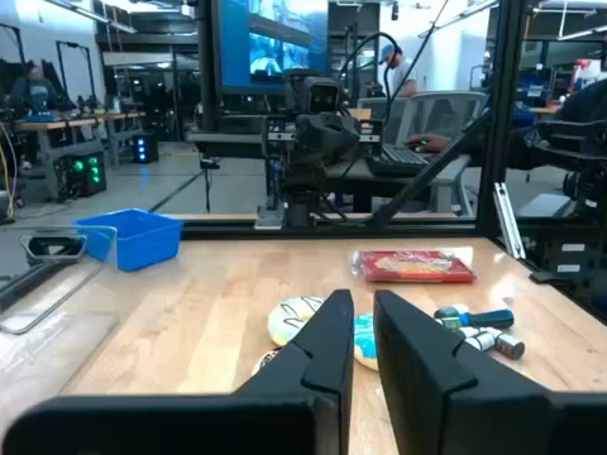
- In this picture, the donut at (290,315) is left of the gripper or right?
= left
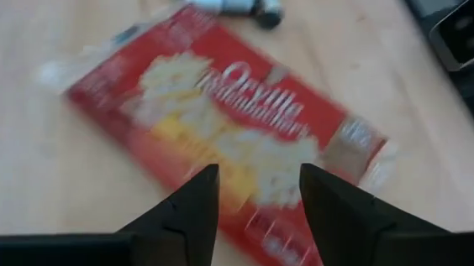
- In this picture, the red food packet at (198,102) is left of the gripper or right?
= left
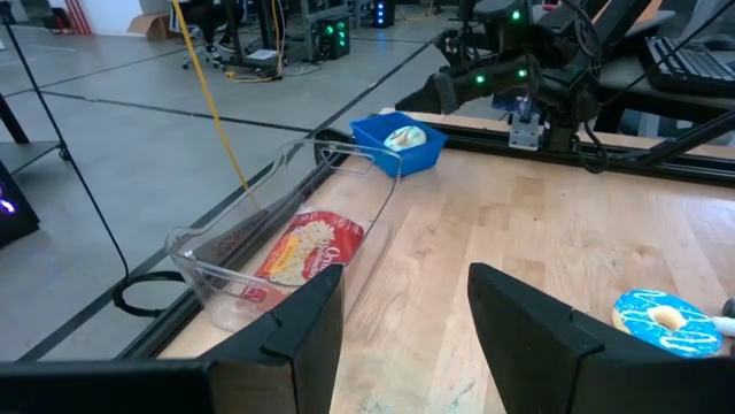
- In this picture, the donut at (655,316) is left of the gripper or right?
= right
